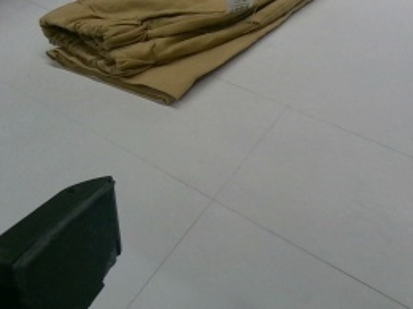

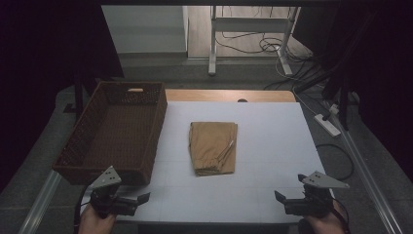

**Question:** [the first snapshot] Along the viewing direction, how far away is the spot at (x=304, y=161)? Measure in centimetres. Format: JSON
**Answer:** {"estimate_cm": 22.2}

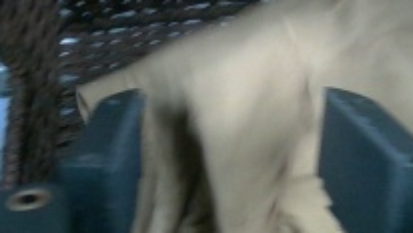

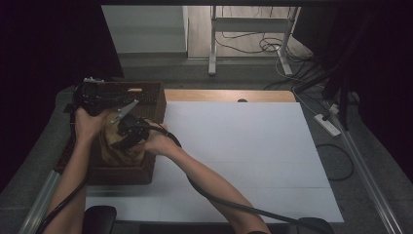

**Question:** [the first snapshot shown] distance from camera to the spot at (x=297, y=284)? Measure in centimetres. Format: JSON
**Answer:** {"estimate_cm": 17.5}

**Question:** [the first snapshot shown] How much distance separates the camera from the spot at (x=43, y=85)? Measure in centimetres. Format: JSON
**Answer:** {"estimate_cm": 30.1}

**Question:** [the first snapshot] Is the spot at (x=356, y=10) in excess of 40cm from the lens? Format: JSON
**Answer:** {"estimate": false}

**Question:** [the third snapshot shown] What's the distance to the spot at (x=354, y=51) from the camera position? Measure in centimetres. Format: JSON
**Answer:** {"estimate_cm": 24.4}

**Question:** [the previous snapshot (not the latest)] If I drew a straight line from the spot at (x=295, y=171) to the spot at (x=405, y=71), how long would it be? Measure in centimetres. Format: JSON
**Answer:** {"estimate_cm": 8.8}

